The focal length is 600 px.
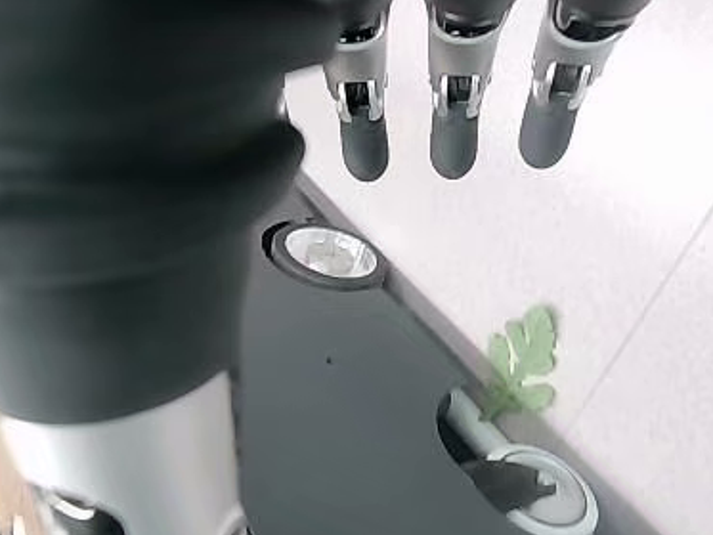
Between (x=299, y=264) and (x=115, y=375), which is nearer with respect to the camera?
(x=115, y=375)

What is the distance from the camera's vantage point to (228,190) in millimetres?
62

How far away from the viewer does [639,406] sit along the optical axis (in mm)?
641

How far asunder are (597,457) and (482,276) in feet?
0.894

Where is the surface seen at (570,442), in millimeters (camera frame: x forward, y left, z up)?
(709, -256, -209)

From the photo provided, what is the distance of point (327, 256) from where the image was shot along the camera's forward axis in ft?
3.109

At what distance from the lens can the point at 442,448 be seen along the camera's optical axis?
63.4 cm

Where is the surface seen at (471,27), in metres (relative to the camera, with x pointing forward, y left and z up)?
(0.155, -0.028, 0.059)

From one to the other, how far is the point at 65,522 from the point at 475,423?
65.8 centimetres

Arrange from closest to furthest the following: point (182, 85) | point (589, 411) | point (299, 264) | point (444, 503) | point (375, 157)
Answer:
point (182, 85) → point (375, 157) → point (444, 503) → point (589, 411) → point (299, 264)

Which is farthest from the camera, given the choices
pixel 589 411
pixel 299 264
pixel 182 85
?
pixel 299 264

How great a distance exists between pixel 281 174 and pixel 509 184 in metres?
0.745

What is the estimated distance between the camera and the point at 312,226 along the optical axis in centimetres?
103.1

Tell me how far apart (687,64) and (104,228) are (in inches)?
26.38

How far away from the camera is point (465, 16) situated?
0.495 feet

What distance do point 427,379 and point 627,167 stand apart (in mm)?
328

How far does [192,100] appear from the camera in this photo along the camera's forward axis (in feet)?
0.183

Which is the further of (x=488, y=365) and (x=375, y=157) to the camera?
(x=488, y=365)

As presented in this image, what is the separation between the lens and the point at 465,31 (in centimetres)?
15.7

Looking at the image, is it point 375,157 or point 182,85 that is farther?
point 375,157

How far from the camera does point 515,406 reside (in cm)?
74.9

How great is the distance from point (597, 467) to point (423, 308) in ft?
1.120

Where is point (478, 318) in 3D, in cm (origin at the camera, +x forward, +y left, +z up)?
(82.9, -16.9, -7.0)
